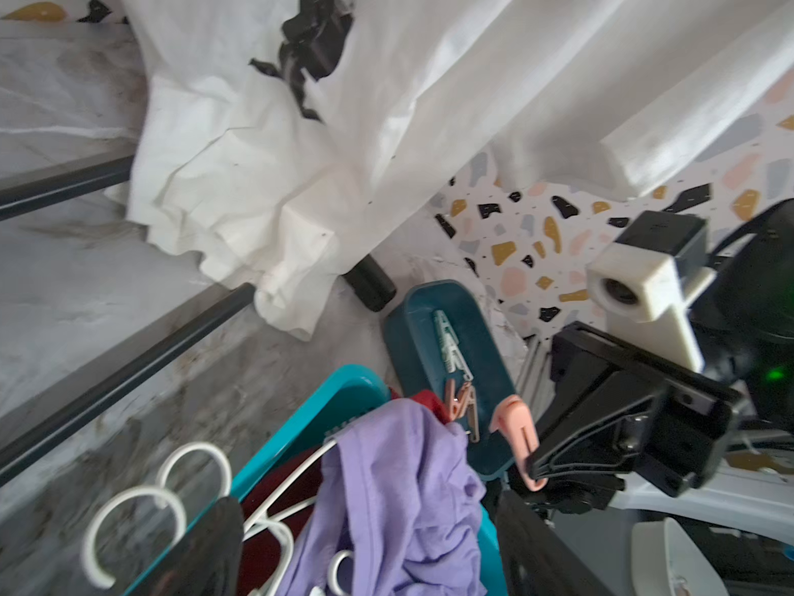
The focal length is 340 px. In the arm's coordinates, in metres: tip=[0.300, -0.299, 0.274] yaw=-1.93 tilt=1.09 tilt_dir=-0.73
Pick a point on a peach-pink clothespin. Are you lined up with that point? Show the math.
Peach-pink clothespin: pixel (526, 443)
Spot straight below the gripper: (194, 518)
Gap right in the image ≈ 0.145 m
Gap up in the image ≈ 0.036 m
Image right, in the arm's axes = (cos(yaw), sin(yaw)) = (cos(-1.93), sin(-1.93)) = (-0.352, -0.936)
Image up, in the arm's axes = (-sin(yaw), cos(yaw)) = (0.936, -0.352)
Move = gap right * image right + gap up * image up = 0.145 * (-0.352, -0.936) + 0.036 * (0.936, -0.352) = (-0.017, -0.148) m
Goal = tip + move = (0.300, -0.299) + (-0.017, -0.148) = (0.283, -0.447) m
Length of the move = sqrt((-0.017)^2 + (-0.148)^2) = 0.149 m
Lined up (within 0.02 m)? 0.149 >= 0.02, so no
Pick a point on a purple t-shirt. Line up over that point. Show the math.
Purple t-shirt: pixel (398, 509)
Spot straight below the gripper: (194, 518)
Gap right in the image ≈ 0.112 m
Gap up in the image ≈ 0.004 m
Image right, in the arm's axes = (cos(yaw), sin(yaw)) = (cos(-1.93), sin(-1.93)) = (-0.352, -0.936)
Image up, in the arm's axes = (-sin(yaw), cos(yaw)) = (0.936, -0.352)
Move = gap right * image right + gap up * image up = 0.112 * (-0.352, -0.936) + 0.004 * (0.936, -0.352) = (-0.036, -0.106) m
Goal = tip + move = (0.300, -0.299) + (-0.036, -0.106) = (0.264, -0.405) m
Length of the move = sqrt((-0.036)^2 + (-0.106)^2) = 0.112 m
Lined up already (within 0.02 m)? 0.112 >= 0.02, so no
